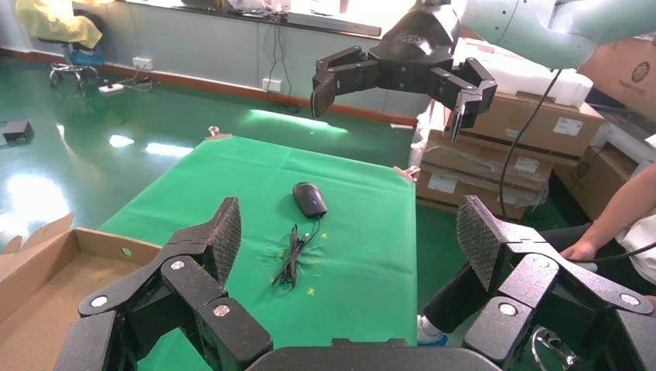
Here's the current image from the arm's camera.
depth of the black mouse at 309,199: 0.73 meters
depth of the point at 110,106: 2.69 meters
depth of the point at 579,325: 0.10 meters
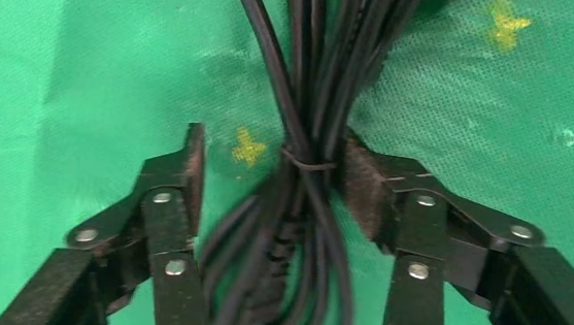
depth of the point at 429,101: 0.15 meters
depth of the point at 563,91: 0.14 meters
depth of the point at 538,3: 0.14 meters
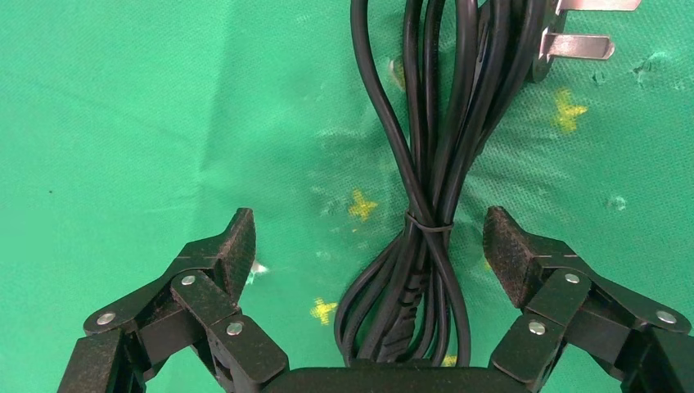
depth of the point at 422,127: 0.13 meters
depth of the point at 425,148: 0.13 meters
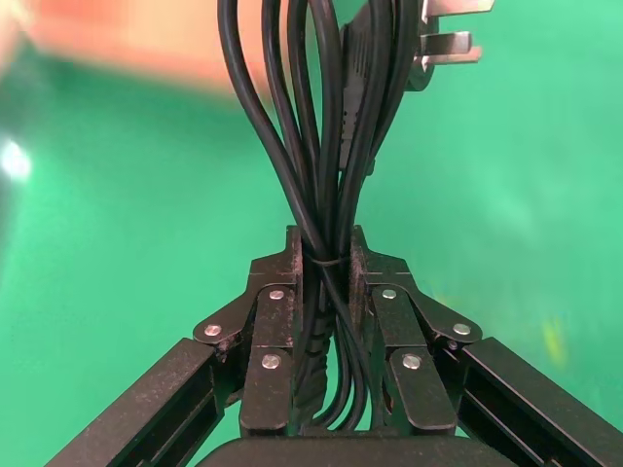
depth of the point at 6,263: 0.37 meters
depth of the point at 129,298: 0.33 meters
